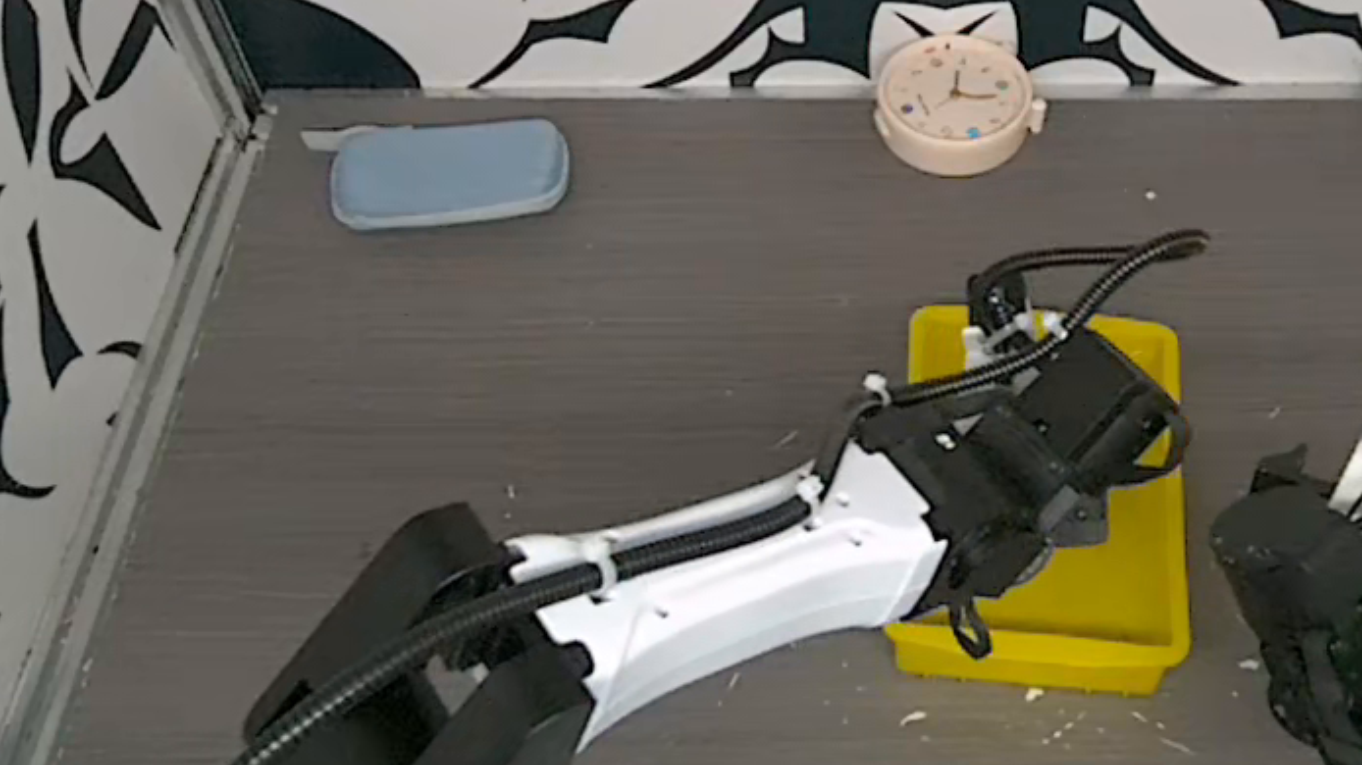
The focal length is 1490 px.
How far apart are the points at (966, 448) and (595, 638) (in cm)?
20.7
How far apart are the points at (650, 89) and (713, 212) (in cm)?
18.5
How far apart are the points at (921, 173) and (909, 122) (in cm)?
4.2
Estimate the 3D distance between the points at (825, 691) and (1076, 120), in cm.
52.7
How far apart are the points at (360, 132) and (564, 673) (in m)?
0.808
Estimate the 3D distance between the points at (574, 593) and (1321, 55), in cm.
93.9
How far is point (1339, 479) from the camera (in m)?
0.777
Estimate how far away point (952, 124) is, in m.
1.181
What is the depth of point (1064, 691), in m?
0.909
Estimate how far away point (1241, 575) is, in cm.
69.2
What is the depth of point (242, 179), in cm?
123.2
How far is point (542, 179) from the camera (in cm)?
113.9
